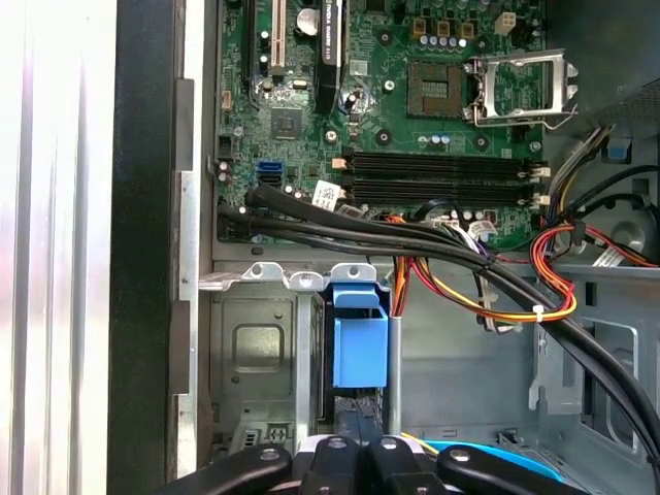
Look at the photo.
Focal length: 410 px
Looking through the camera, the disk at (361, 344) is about 15.6 cm away.
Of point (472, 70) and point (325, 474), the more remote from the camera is point (472, 70).
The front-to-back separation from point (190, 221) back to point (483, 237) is 16.0 cm.
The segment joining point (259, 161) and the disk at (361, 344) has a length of 17.9 cm.
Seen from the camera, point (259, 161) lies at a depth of 29.1 cm.
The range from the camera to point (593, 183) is 32.3 cm.
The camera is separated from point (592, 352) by 21.7 cm.
